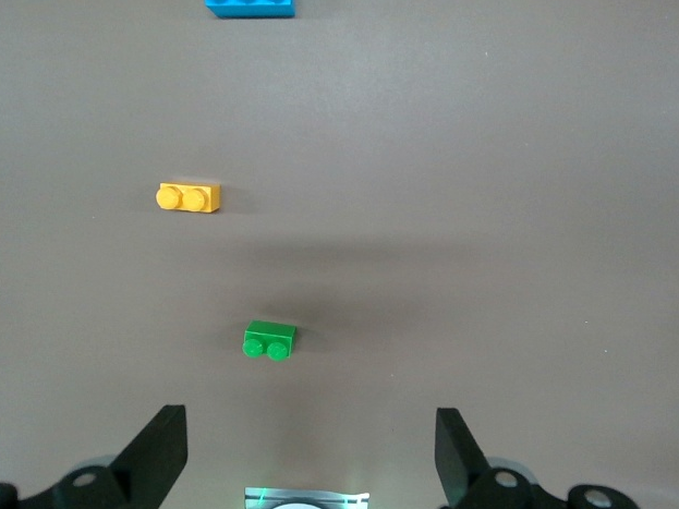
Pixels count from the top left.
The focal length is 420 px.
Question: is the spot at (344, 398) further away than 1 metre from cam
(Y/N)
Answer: N

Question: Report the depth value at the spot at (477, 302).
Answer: 0.570 metres

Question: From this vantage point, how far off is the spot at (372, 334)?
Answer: 0.584 metres

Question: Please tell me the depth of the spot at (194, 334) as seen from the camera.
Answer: 0.589 metres

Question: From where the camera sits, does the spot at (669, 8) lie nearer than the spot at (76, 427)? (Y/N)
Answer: Y

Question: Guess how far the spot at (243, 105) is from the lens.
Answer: 0.513 metres

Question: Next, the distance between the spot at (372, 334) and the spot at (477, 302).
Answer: 0.150 metres

